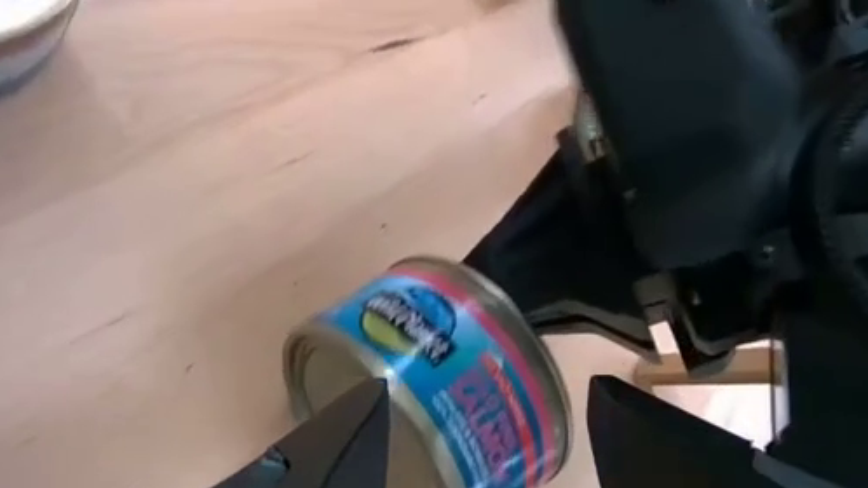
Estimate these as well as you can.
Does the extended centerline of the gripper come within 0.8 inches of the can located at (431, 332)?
yes
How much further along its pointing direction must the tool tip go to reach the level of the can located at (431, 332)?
1.2 inches forward.
